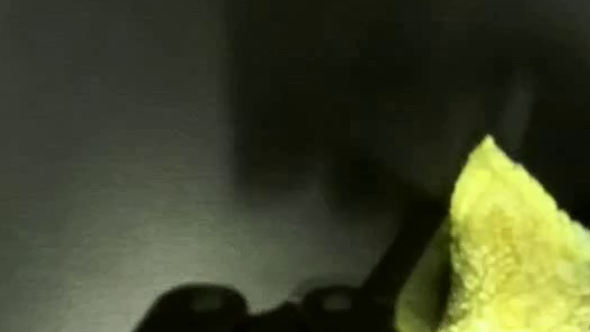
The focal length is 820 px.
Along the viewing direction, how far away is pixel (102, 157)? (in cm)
Approx. 16.0 cm.
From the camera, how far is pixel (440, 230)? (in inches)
Approx. 6.1 in.
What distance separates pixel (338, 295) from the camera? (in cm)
Approx. 12.8 cm.
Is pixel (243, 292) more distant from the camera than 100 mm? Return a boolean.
True
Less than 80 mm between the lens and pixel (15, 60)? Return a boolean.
False
